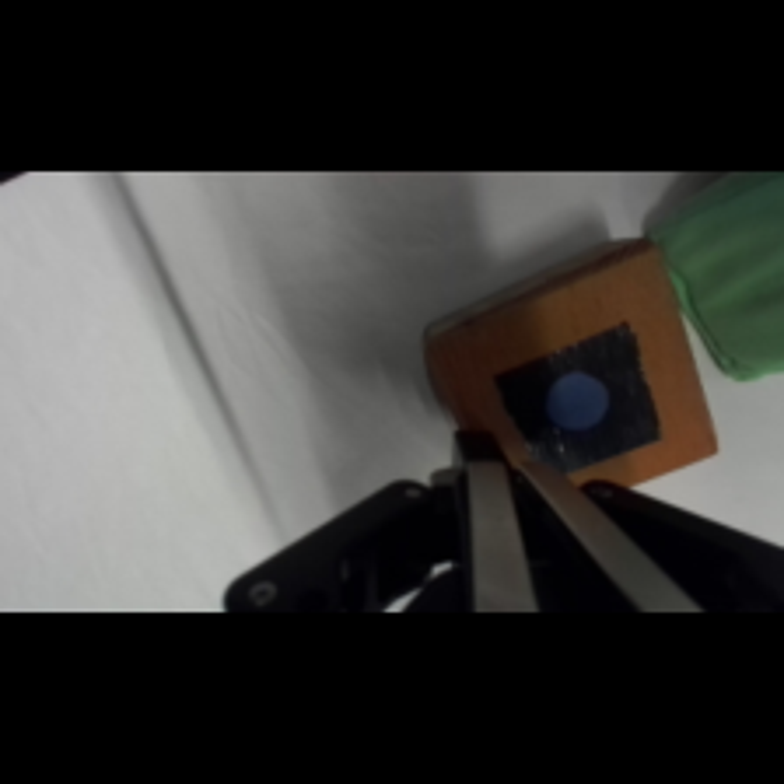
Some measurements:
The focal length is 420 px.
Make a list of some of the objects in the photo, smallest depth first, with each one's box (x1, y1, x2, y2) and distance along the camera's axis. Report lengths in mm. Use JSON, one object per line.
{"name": "orange wooden block", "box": [427, 242, 718, 486], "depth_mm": 153}
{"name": "green fabric object", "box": [651, 172, 784, 382], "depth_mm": 161}

